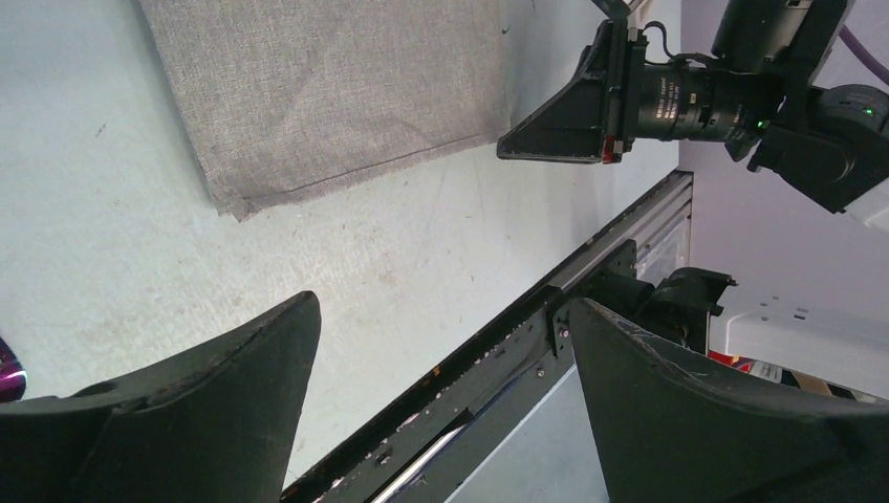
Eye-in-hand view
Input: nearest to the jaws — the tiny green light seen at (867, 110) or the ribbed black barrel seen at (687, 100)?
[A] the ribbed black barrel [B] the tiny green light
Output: [A] the ribbed black barrel
